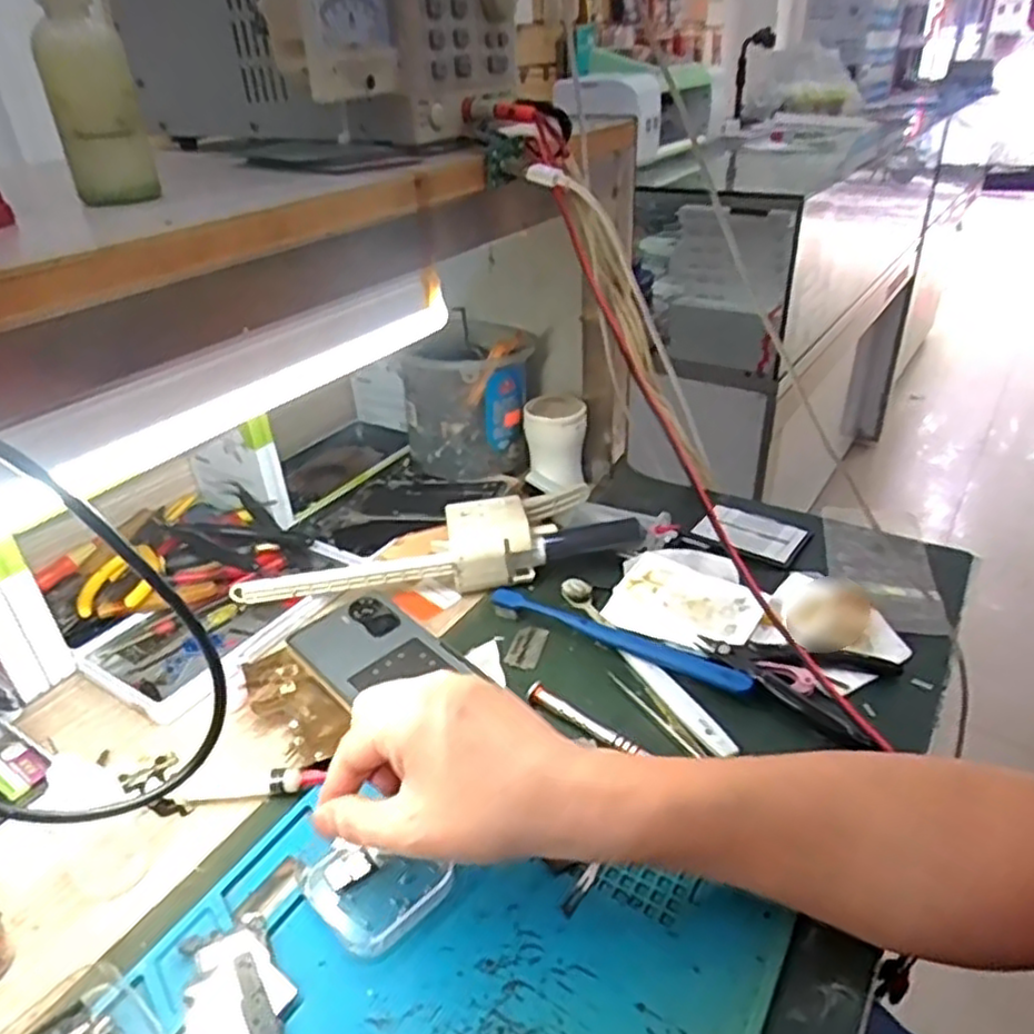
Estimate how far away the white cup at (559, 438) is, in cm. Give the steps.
Edge pixels: (554, 396), (554, 492)
Actual span across the view ~ 8.7 cm
Span in the image = 492 - 396 = 96 px
Focal length ~ 760 px
Depth = focal length * actual span / span in the image = 760 * 8.7 / 96 = 68.9 cm
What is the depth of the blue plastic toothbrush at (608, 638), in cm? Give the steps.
Edge pixels: (494, 591), (753, 689)
Actual span across the view ~ 18.4 cm
Span in the image = sqrt((753 - 494)**2 + (689 - 591)**2) = 277 px
Depth = focal length * actual span / span in the image = 760 * 18.4 / 277 = 50.5 cm
